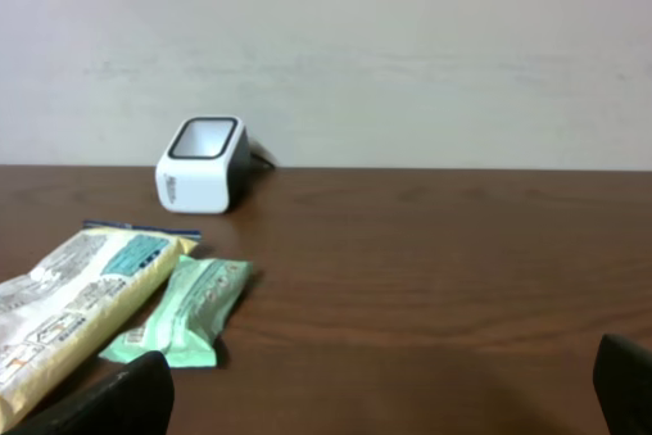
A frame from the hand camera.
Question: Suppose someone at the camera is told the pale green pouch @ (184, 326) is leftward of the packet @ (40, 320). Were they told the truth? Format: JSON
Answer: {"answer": "no"}

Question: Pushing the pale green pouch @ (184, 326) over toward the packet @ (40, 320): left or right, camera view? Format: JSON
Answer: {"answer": "left"}

